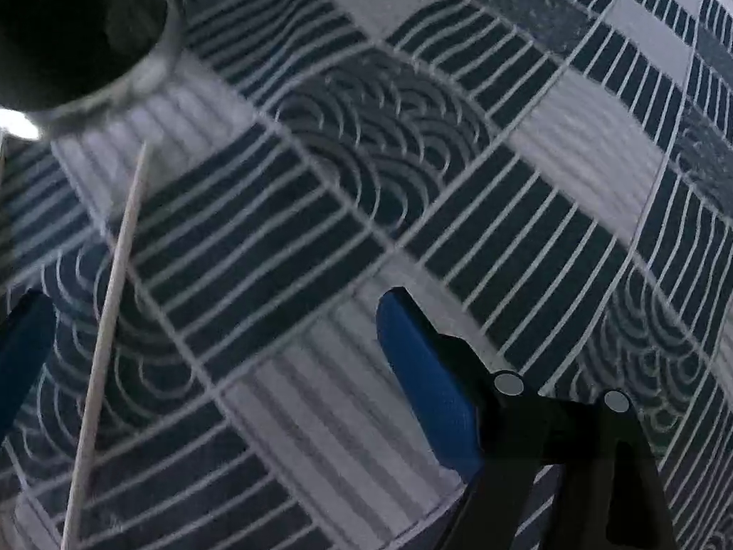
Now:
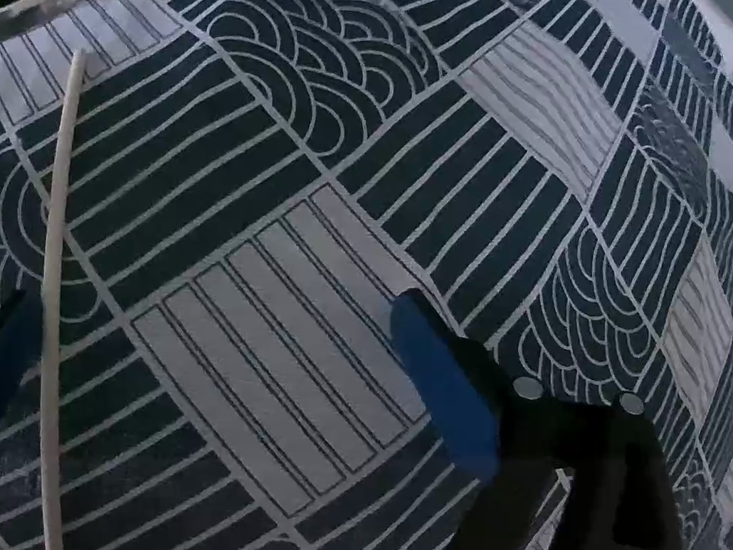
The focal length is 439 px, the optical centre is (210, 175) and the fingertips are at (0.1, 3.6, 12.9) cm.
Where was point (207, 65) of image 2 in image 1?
[278, 153]
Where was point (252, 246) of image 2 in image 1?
[326, 322]
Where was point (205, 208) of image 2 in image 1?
[283, 288]
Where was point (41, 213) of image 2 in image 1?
[135, 299]
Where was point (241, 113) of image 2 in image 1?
[311, 198]
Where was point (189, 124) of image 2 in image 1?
[265, 211]
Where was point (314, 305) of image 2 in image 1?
[384, 370]
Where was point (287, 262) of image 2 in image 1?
[359, 334]
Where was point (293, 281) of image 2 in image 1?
[364, 351]
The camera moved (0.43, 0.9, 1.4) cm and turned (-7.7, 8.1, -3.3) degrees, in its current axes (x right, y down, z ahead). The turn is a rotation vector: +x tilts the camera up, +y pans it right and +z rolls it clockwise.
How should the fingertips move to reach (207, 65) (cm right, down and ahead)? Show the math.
Same point in image 1: (278, 153)
Lens distortion: too large to triangulate
Depth: about 15.1 cm
Right of the camera = (x - centre x) * depth / focal length = (207 - 210) * 15.1 / 439 = -0.1 cm
Down from the camera = (y - centre y) * depth / focal length = (65 - 175) * 15.1 / 439 = -3.8 cm
Offset = (right, down, depth) - fingertips = (-0.1, -3.8, 15.1) - (0.1, 3.6, 12.9) = (-0.2, -7.4, 2.2) cm
Would the fingertips close on that exact spot? no
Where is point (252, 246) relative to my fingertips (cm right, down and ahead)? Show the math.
Same point in image 1: (326, 322)
Lens distortion: too large to triangulate
Depth: about 12.3 cm
Right of the camera = (x - centre x) * depth / focal length = (252 - 210) * 12.3 / 439 = 1.2 cm
Down from the camera = (y - centre y) * depth / focal length = (246 - 175) * 12.3 / 439 = 2.0 cm
Offset = (right, down, depth) - fingertips = (1.2, 2.0, 12.3) - (0.1, 3.6, 12.9) = (1.1, -1.6, -0.6) cm
Would the fingertips close on that exact spot? maybe
